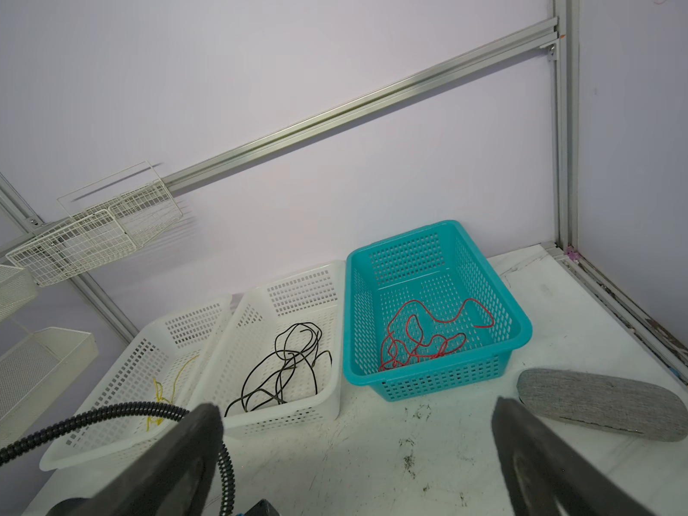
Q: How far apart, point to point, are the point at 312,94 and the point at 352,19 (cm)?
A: 13.2
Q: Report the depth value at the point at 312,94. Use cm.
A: 54.6
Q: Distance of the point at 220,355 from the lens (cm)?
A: 57.3
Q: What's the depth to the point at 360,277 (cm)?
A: 67.0
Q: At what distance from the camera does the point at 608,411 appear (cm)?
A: 33.0
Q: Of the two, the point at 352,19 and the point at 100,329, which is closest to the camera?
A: point at 352,19
